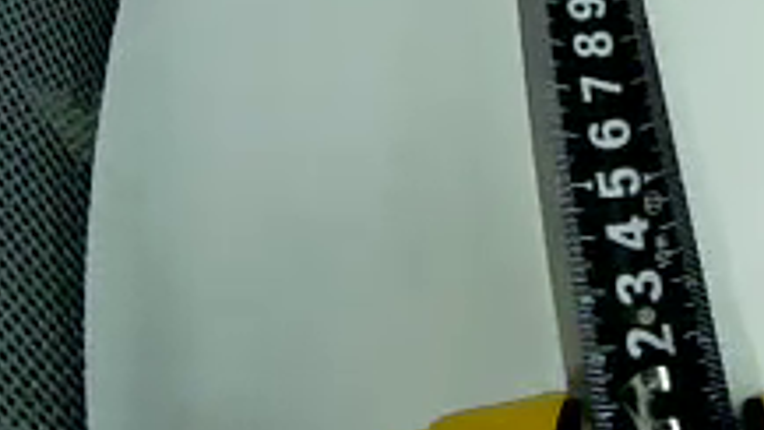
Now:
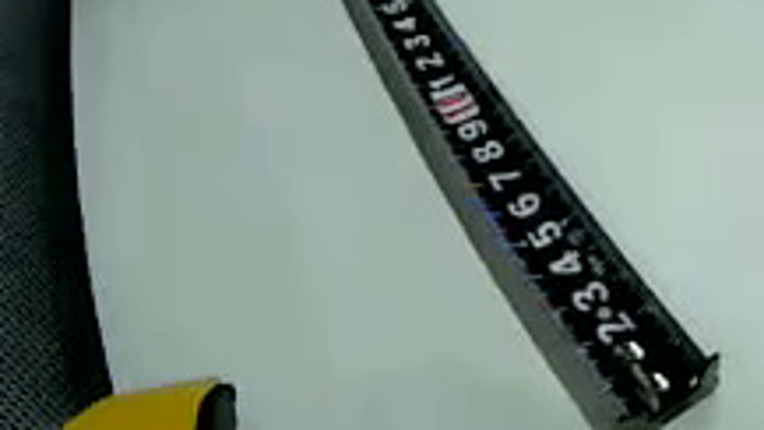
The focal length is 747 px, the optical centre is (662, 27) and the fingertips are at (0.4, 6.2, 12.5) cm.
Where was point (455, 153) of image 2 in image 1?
[554, 34]
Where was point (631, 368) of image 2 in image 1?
[642, 405]
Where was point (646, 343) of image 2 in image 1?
[679, 377]
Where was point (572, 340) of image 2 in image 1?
[592, 335]
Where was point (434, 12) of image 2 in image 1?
out of view
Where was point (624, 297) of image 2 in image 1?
[678, 310]
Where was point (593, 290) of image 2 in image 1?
[645, 281]
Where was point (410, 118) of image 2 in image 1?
out of view
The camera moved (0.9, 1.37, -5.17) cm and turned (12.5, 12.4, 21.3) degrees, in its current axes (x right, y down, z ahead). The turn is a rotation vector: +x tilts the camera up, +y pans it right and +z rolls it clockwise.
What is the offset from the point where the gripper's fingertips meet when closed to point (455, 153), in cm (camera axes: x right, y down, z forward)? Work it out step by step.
Match in image 1: (554, 34)
Lens distortion: small
Without the rotation = (554, 34) rotated by (-12.5, -12.4, -21.3) degrees = (420, 277)
Parallax in y = 277 - 153 = 124 px
Pixels from centre = 277 - 27 = 250 px
Depth = (focal length * move down - pixels from centre * move ahead) / parallax = (747 * 1.37 - 250 * (-5.17)) / 124 = (1023.39 - (-1292.5)) / 124 = 2315.89 / 124 = 18.7 cm
Right of the camera ~ -5.3 cm
Down from the camera ~ 3.2 cm
From the fingertips = (right, down, depth) - fingertips = (-5.3, 3.2, 18.7) - (0.4, 6.2, 12.5) = (-5.7, -3.0, 6.2) cm
Between the fingers? no
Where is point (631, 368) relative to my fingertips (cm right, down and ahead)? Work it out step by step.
Match in image 1: (642, 405)
Lens distortion: noticeable, but triangulation still works here
Without the rotation = (642, 405) rotated by (-12.5, -12.4, -21.3) degrees = (662, 650)
Parallax in y = 650 - 368 = 282 px
Pixels from centre = 650 - 27 = 623 px
Depth = (focal length * move down - pixels from centre * move ahead) / parallax = (747 * 1.37 - 623 * (-5.17)) / 282 = (1023.39 - (-3220.91)) / 282 = 4244.3 / 282 = 15.1 cm
Right of the camera ~ -0.7 cm
Down from the camera ~ 7.4 cm
From the fingertips = (right, down, depth) - fingertips = (-0.7, 7.4, 15.1) - (0.4, 6.2, 12.5) = (-1.1, 1.2, 2.6) cm
Between the fingers? no
